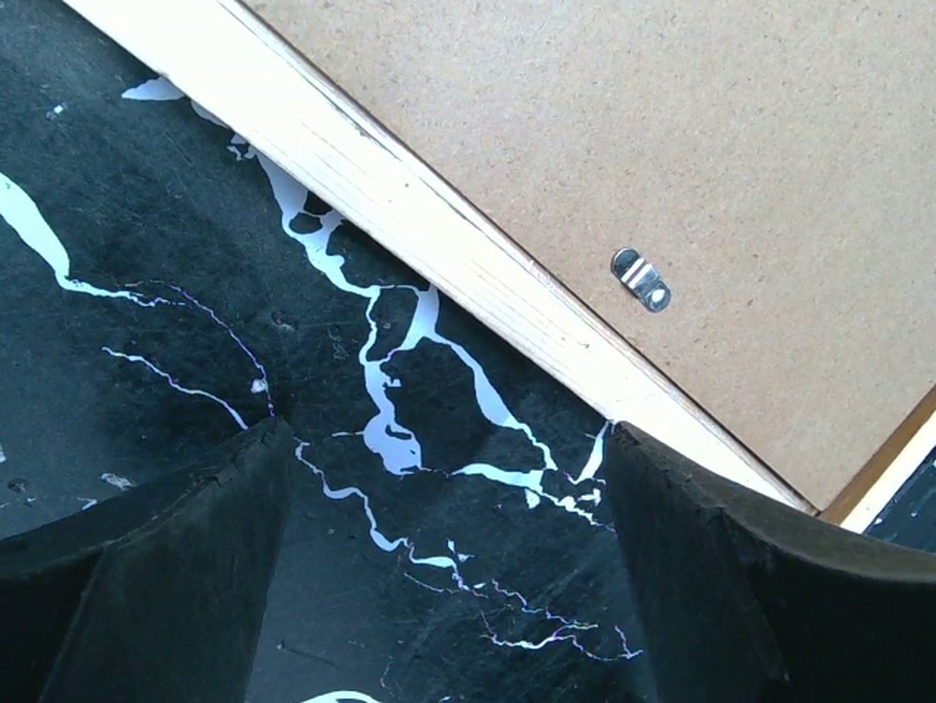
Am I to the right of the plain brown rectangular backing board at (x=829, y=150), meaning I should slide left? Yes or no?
no
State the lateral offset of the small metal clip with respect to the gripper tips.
right 4.7 cm
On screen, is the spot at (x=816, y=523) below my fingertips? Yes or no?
yes
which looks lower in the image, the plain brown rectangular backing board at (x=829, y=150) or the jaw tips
the jaw tips
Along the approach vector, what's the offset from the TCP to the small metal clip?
3.5 cm
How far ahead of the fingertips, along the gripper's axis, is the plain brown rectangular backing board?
6.7 cm
